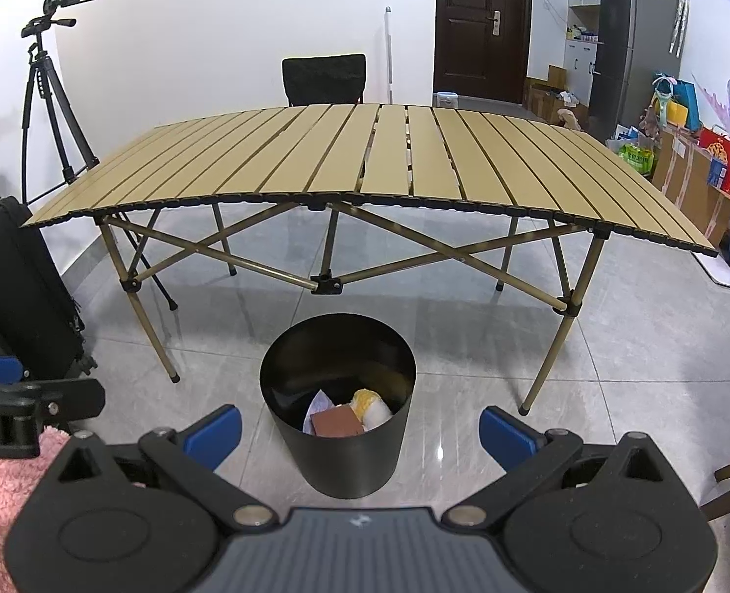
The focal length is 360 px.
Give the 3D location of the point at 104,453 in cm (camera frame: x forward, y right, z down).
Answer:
(6.5, -6.3, 3.6)

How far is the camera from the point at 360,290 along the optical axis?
1039 mm

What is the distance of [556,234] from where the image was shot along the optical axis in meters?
0.457

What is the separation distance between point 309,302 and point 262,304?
0.134m

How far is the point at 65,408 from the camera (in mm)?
232

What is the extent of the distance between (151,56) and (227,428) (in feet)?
8.351

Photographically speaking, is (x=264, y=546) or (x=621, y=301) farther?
(x=621, y=301)

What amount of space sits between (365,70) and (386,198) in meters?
1.277

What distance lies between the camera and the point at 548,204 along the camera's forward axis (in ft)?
1.264

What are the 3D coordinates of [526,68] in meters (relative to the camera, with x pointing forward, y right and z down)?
(3.278, 1.830, -2.653)

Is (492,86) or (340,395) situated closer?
(340,395)

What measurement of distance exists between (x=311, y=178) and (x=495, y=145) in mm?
329

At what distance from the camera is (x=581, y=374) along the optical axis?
31.11 inches

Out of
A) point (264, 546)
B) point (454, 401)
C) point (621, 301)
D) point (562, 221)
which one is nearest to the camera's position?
point (264, 546)

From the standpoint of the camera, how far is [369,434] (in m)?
0.422

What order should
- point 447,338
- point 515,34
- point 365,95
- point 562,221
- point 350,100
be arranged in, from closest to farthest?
point 562,221 → point 447,338 → point 350,100 → point 365,95 → point 515,34

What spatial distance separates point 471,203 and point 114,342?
1028 mm

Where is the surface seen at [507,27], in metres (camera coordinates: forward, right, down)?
(3.004, 1.571, -3.033)

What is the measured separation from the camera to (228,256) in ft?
1.758

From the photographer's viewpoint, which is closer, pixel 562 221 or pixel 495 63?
pixel 562 221

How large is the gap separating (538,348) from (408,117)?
0.639m

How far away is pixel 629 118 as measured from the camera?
1948 mm

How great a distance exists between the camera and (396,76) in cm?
172.7
